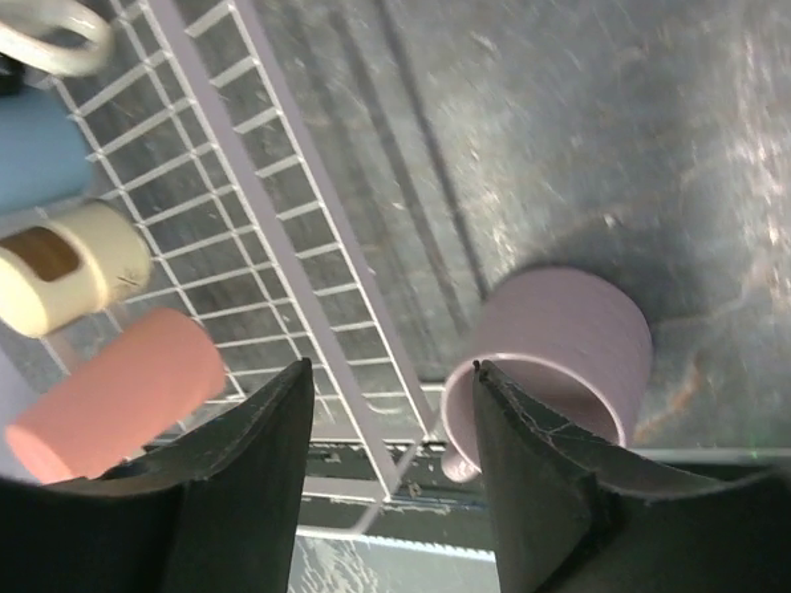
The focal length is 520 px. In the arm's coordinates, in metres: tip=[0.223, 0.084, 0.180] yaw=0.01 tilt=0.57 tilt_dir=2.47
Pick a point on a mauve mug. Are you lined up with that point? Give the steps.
Mauve mug: at (559, 328)
Spot straight below the gripper: (535, 204)
Gap right in the image ≈ 0.031 m
Gap up in the image ≈ -0.037 m
Image right, in the arm's axes = (cos(yaw), sin(yaw)) = (cos(0.01), sin(0.01)) = (1.000, 0.010)
Image up, in the arm's axes = (-sin(yaw), cos(yaw)) = (-0.010, 1.000)
Move = gap right × image right + gap up × image up = 0.031 × (1.000, 0.010) + (-0.037) × (-0.010, 1.000) = (0.031, -0.037) m
Target = tip + move = (0.223, 0.084) + (0.031, -0.037) = (0.254, 0.047) m
Length of the move = √(0.031² + (-0.037)²) = 0.048 m
Lined up (within 0.02 m)? 0.048 ≥ 0.02, so no
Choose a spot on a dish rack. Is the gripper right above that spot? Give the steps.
Dish rack: at (289, 258)
Spot straight below the gripper: (535, 204)
Gap right in the image ≈ -0.089 m
Gap up in the image ≈ -0.009 m
Image right, in the arm's axes = (cos(yaw), sin(yaw)) = (cos(0.01), sin(0.01)) = (1.000, 0.010)
Image up, in the arm's axes = (-sin(yaw), cos(yaw)) = (-0.010, 1.000)
Move = gap right × image right + gap up × image up = -0.089 × (1.000, 0.010) + (-0.009) × (-0.010, 1.000) = (-0.089, -0.010) m
Target = tip + move = (0.223, 0.084) + (-0.089, -0.010) = (0.134, 0.074) m
Length of the move = √((-0.089)² + (-0.010)²) = 0.090 m
Lined up (within 0.02 m)? 0.090 ≥ 0.02, so no
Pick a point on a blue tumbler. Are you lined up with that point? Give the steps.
Blue tumbler: at (31, 151)
Spot straight below the gripper: (535, 204)
Gap right in the image ≈ -0.304 m
Gap up in the image ≈ 0.014 m
Image right, in the arm's axes = (cos(yaw), sin(yaw)) = (cos(0.01), sin(0.01)) = (1.000, 0.010)
Image up, in the arm's axes = (-sin(yaw), cos(yaw)) = (-0.010, 1.000)
Move = gap right × image right + gap up × image up = -0.304 × (1.000, 0.010) + 0.014 × (-0.010, 1.000) = (-0.304, 0.011) m
Target = tip + move = (0.223, 0.084) + (-0.304, 0.011) = (-0.081, 0.095) m
Length of the move = √((-0.304)² + 0.011²) = 0.304 m
Lined up (within 0.02 m)? 0.304 ≥ 0.02, so no
